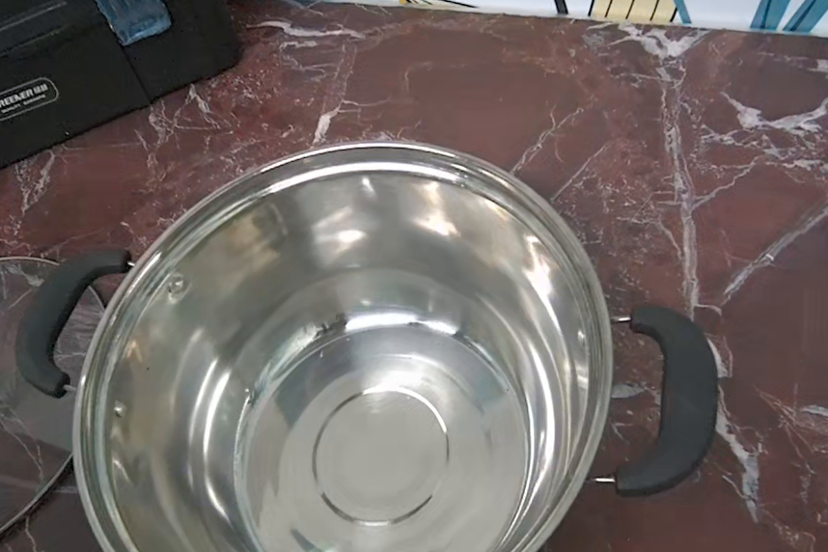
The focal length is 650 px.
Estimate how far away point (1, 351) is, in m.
0.501
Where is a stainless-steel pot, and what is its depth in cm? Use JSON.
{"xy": [342, 408], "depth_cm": 43.1}
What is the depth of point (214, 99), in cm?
61.0
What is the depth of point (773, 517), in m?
0.359
